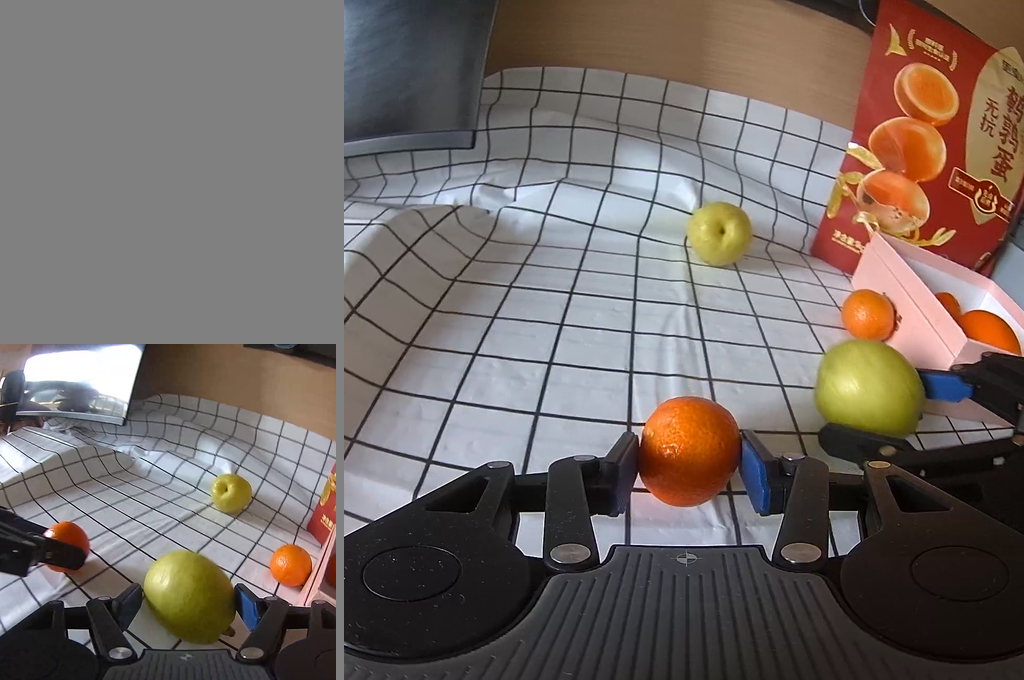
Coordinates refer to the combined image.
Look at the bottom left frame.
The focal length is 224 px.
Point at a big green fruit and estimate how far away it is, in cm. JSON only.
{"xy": [190, 596], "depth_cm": 10.9}
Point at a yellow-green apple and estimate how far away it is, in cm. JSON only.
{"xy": [231, 494], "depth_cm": 30.6}
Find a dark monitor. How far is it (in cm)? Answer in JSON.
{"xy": [76, 378], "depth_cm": 40.7}
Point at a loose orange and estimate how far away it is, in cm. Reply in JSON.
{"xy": [290, 565], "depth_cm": 20.6}
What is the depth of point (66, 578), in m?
0.177
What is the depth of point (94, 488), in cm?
33.5
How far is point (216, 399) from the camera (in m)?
0.400
